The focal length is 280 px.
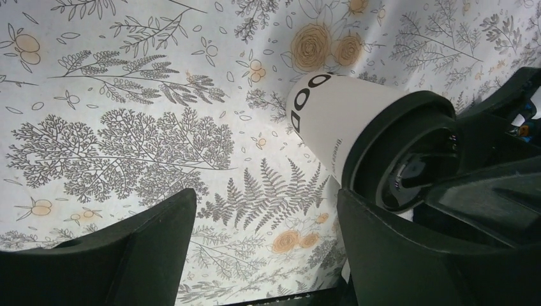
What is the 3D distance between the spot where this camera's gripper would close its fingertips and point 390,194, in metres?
0.078

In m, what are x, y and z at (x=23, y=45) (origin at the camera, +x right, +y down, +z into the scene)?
(-0.141, -0.063, 0.155)

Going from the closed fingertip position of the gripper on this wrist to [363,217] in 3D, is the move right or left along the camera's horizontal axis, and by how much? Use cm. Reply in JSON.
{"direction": "right", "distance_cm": 3.8}

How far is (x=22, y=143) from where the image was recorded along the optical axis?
0.584 ft

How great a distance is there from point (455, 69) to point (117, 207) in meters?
0.396

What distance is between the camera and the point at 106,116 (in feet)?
0.629

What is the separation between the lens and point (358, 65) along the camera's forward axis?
264 millimetres

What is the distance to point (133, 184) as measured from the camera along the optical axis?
22.6cm

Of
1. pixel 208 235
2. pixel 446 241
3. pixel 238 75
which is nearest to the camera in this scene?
pixel 446 241

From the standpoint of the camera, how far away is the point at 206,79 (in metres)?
0.209

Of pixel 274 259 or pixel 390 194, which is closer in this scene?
pixel 390 194

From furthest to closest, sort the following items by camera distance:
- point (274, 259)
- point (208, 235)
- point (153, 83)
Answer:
1. point (274, 259)
2. point (208, 235)
3. point (153, 83)

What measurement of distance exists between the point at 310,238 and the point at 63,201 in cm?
28.3

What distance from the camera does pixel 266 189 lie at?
0.964 feet

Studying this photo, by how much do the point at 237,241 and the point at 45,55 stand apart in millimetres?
241

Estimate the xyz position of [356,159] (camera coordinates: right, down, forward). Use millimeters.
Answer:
(49, 2, 158)

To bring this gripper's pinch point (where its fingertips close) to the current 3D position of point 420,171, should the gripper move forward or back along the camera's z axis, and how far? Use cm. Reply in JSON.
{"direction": "forward", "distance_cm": 2.5}

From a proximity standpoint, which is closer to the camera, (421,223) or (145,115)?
(145,115)

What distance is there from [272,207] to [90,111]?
0.199m

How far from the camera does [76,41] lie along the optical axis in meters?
0.164

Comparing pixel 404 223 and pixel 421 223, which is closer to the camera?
pixel 404 223

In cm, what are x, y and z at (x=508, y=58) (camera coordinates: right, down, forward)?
(32.0, -13.1, 36.6)

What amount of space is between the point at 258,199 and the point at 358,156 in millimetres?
160

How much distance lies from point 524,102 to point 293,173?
20.4cm

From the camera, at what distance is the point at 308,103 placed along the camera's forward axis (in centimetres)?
21.4

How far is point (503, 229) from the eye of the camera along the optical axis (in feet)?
0.511

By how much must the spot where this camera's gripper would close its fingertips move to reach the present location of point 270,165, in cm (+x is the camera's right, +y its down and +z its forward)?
(0.1, -0.9, 13.0)
